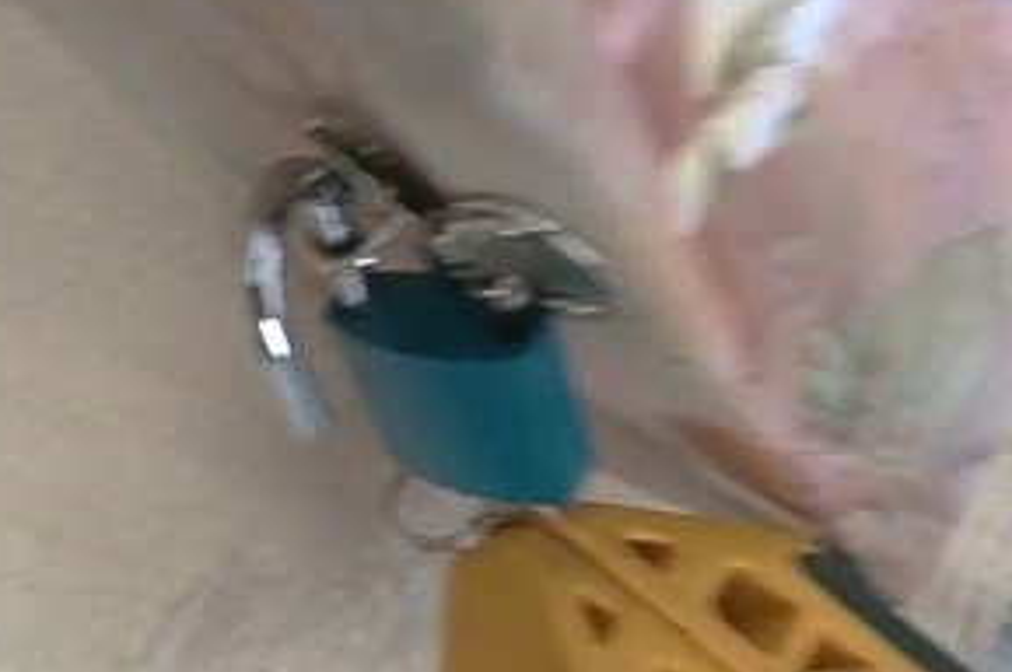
- How far does the small dark blue-teal padlock located at 463,379 lie from the point of view of this shot in meters? Leave out the unit.
= 0.137
- width check, the small dark blue-teal padlock located at 463,379 vs 0.04 metres: is it wider
= No.
